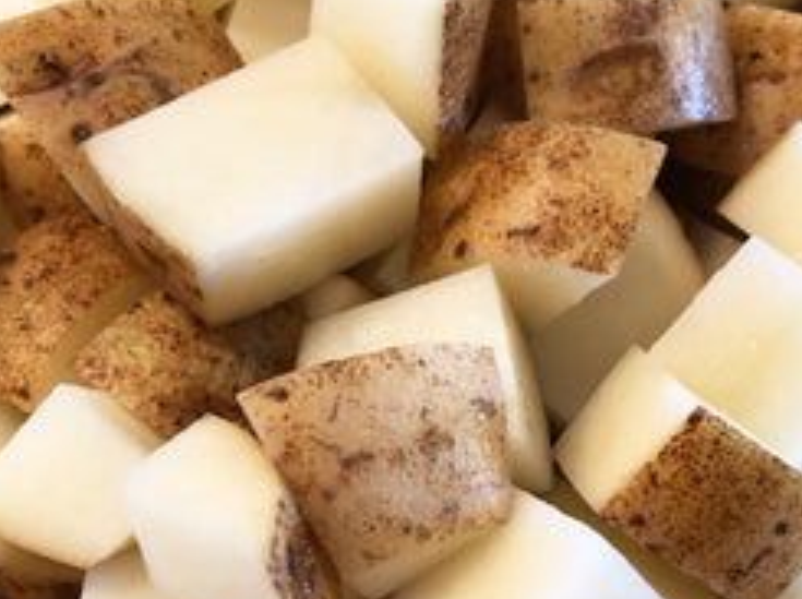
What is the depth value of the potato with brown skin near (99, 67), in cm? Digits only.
29.3
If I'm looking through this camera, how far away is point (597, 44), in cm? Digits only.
29.5
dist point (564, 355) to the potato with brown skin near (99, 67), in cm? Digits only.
6.5
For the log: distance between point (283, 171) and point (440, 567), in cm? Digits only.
4.9
